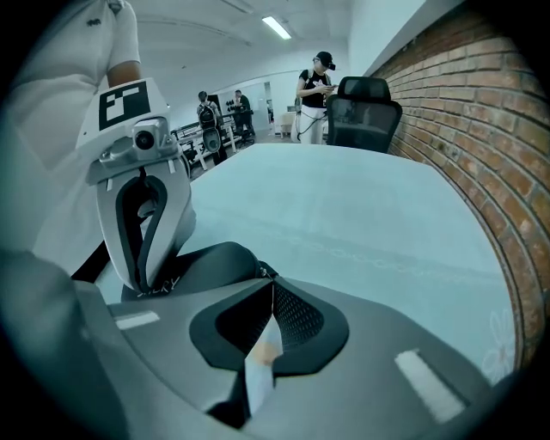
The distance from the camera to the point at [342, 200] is 22 centimetres.
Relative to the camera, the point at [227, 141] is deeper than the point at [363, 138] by 225 centimetres.
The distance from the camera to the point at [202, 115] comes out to 153 centimetres.
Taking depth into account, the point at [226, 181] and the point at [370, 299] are 35 centimetres apart.
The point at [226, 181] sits 31 centimetres from the camera.
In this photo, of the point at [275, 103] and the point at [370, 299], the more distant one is the point at [275, 103].
